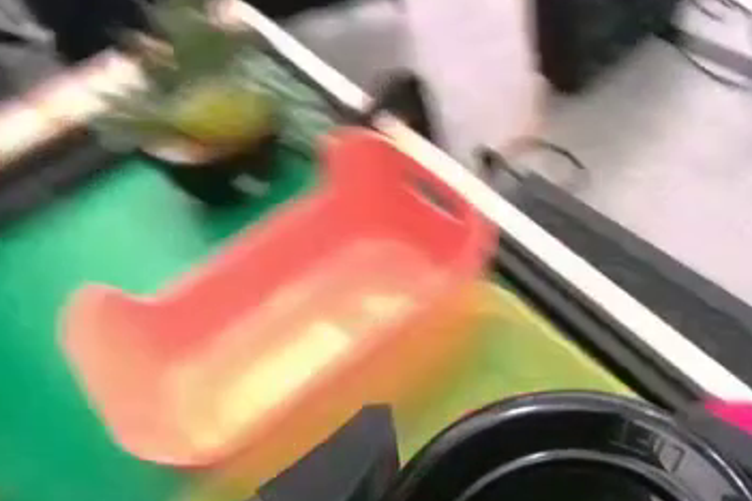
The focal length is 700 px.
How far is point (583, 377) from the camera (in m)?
0.323
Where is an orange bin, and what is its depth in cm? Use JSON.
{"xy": [234, 365], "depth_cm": 42.5}
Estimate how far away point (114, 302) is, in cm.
38.1
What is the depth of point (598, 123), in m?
1.830
